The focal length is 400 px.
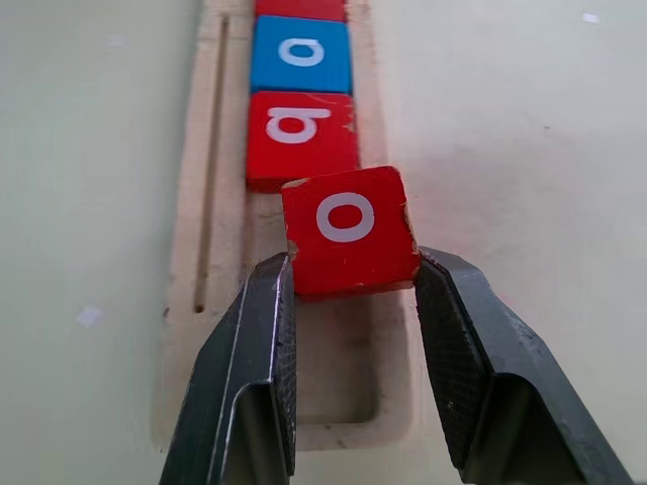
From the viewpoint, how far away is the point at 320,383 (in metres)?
0.102

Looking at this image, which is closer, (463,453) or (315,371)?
(463,453)

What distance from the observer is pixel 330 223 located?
0.327 ft

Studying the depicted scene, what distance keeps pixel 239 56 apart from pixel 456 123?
0.082 metres

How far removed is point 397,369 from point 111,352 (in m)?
0.076

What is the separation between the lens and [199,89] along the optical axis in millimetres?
135

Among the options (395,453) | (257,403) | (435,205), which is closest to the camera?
(257,403)

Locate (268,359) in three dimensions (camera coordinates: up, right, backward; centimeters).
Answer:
(-1.9, -0.8, -6.3)

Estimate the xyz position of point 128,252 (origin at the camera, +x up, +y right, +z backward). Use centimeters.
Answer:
(-0.3, -5.5, -11.5)

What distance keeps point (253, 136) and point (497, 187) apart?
8.3cm

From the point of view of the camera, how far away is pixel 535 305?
11.8 centimetres

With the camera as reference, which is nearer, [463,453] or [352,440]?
[463,453]

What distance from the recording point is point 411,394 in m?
0.103

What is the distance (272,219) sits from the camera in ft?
0.390

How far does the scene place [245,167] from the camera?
12.5cm

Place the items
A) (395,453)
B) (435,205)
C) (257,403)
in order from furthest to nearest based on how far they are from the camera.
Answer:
(435,205)
(395,453)
(257,403)

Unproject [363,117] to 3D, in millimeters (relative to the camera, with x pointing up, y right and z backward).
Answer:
(42, 15, -133)

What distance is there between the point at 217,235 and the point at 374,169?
49mm

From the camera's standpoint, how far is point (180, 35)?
0.150 m

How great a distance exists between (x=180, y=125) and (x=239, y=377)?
10.0 centimetres

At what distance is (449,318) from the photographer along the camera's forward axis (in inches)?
2.84

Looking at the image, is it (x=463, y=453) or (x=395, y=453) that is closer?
(x=463, y=453)

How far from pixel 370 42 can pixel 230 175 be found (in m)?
0.074
